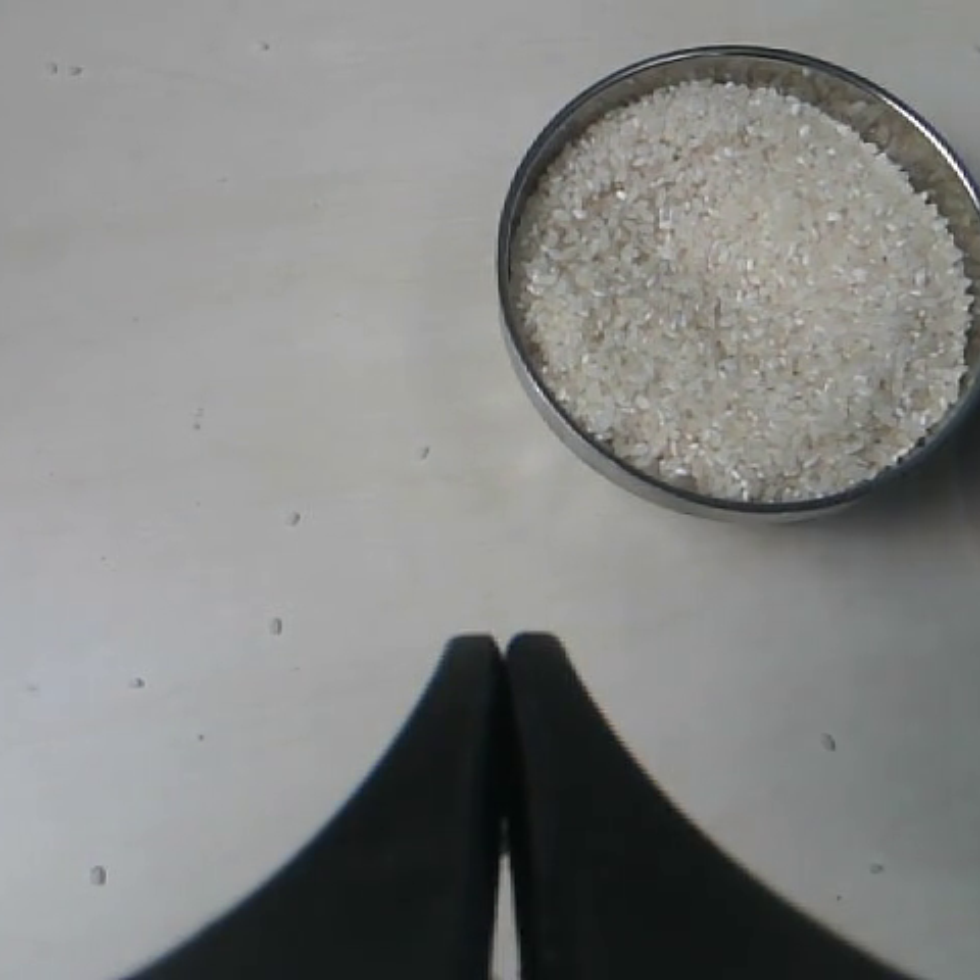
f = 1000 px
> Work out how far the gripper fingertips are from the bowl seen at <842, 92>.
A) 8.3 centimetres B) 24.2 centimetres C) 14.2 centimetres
B
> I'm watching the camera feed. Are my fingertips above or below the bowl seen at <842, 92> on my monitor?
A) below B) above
A
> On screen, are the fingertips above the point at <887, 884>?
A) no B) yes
B
